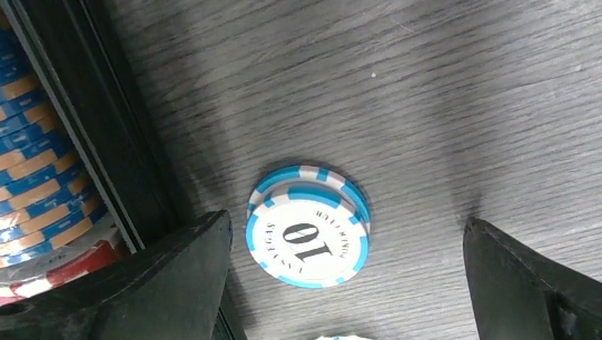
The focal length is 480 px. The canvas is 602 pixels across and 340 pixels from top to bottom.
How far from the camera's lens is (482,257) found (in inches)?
4.86

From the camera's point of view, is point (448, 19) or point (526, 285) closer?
point (526, 285)

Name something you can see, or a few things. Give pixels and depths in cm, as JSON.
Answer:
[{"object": "loose chip", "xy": [307, 241], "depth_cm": 15.5}]

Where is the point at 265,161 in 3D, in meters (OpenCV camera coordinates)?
(-0.010, -0.002, 0.150)

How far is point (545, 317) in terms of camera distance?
8.2 centimetres

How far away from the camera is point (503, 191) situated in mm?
140

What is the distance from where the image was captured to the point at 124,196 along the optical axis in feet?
0.406

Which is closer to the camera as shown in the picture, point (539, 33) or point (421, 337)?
point (539, 33)

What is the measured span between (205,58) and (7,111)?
0.048 meters

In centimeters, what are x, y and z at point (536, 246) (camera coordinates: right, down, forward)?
(7.6, 2.5, 14.8)

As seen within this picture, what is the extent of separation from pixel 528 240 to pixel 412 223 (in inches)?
1.48

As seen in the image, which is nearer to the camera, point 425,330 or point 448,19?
point 448,19

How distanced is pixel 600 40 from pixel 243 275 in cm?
13.6

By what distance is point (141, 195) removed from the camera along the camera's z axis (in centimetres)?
13.0

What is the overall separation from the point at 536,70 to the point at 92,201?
0.393 ft

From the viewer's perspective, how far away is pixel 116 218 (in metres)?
0.124

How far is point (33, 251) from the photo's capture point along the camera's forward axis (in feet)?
0.400

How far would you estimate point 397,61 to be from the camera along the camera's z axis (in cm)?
12.5
